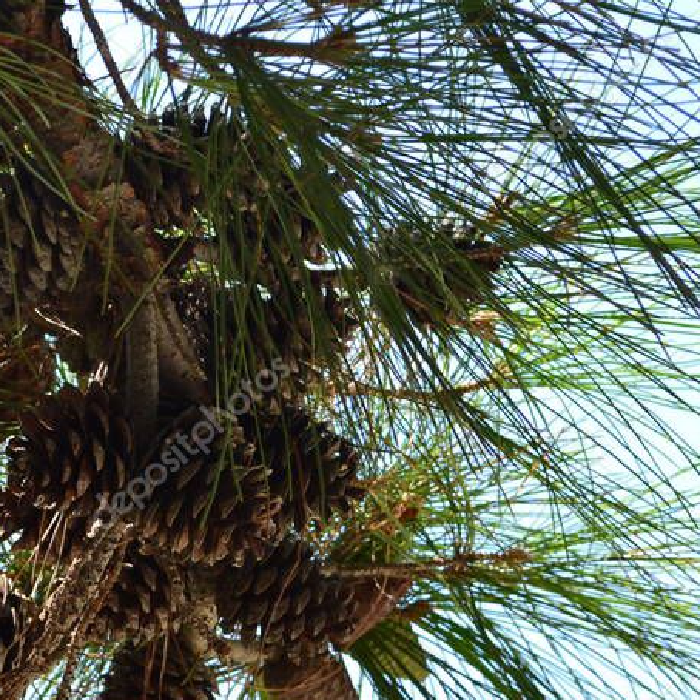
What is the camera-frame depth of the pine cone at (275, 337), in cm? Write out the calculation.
Edges: (184, 327), (358, 321)
True size across the view: about 7.6 cm
Size in pixels = sqrt((358 - 184)^2 + (327 - 321)^2) = 174 px
Focal length: about 5020 px
Depth = focal length * true size / size in pixels = 5020 * 7.6 / 174 = 219.3 cm
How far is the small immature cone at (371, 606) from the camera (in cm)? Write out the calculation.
Edges: (331, 642), (407, 577)
True size across the view: about 4.6 cm
Size in pixels = sqrt((407 - 331)^2 + (642 - 577)^2) = 100 px
Depth = focal length * true size / size in pixels = 5020 * 4.6 / 100 = 230.9 cm
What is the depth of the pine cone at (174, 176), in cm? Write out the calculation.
Edges: (168, 109), (168, 229)
True size across the view: about 5.2 cm
Size in pixels = 229 - 109 = 120 px
Depth = focal length * true size / size in pixels = 5020 * 5.2 / 120 = 217.5 cm
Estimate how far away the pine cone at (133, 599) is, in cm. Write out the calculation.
Edges: (160, 555), (121, 640)
True size across the view: about 4.1 cm
Size in pixels = sqrt((160 - 121)^2 + (640 - 555)^2) = 94 px
Depth = focal length * true size / size in pixels = 5020 * 4.1 / 94 = 219.0 cm
